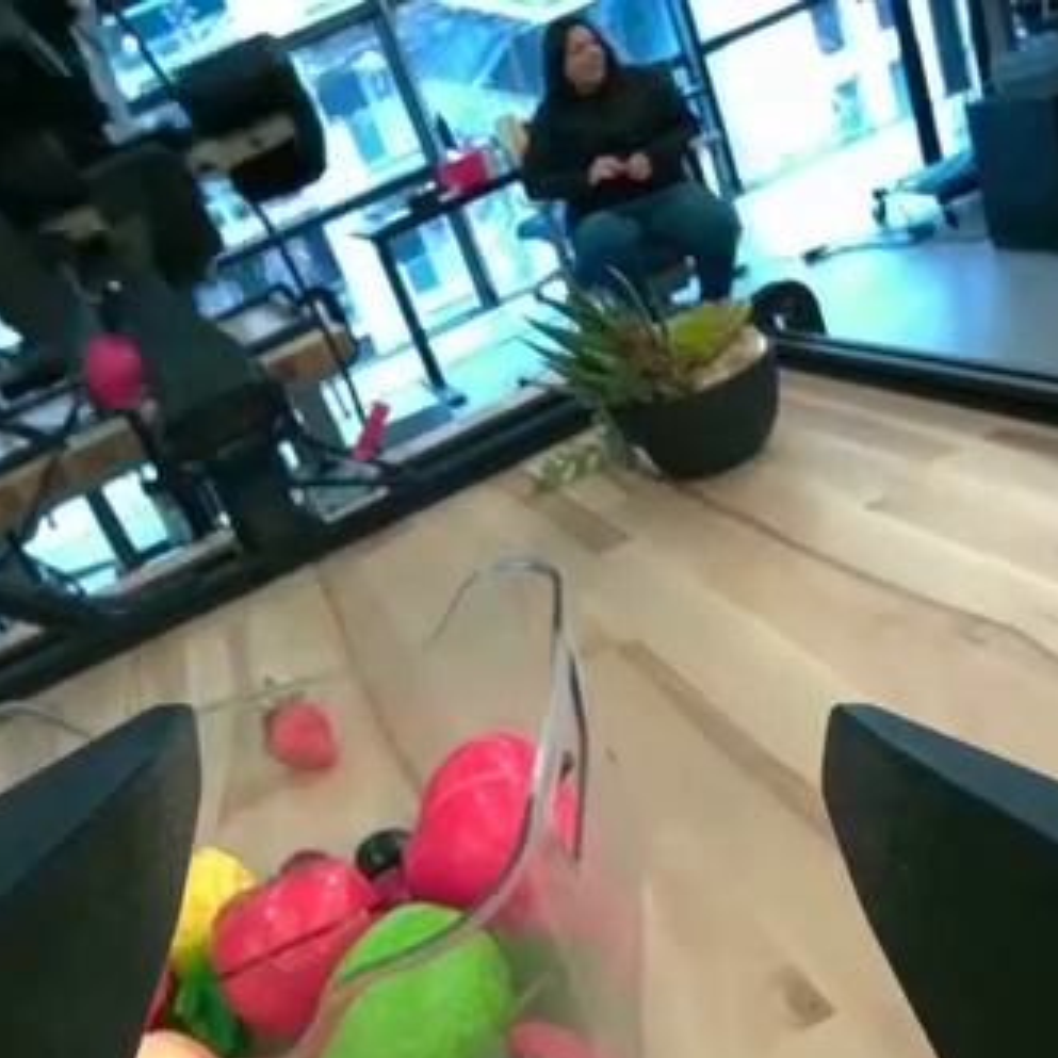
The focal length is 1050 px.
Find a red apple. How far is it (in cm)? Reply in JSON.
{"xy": [289, 925], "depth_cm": 30.3}
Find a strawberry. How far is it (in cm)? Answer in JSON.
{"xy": [295, 720], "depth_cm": 49.6}
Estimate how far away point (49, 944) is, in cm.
6.8
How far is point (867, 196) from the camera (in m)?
3.973
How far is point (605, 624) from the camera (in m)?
0.496
